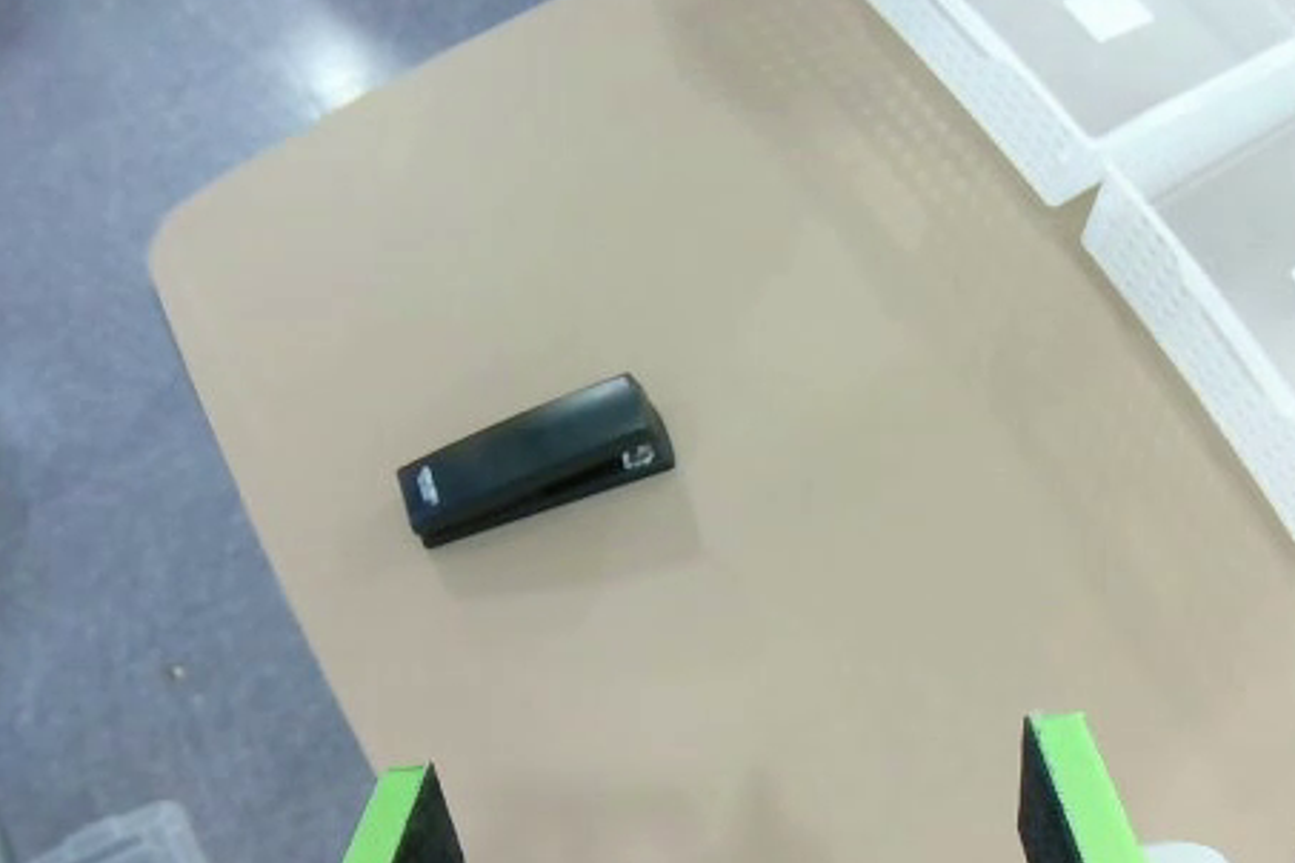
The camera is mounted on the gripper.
Lengthwise, the stapler comes in at around 115 mm.
The picture puts the stapler at a depth of 430 mm.
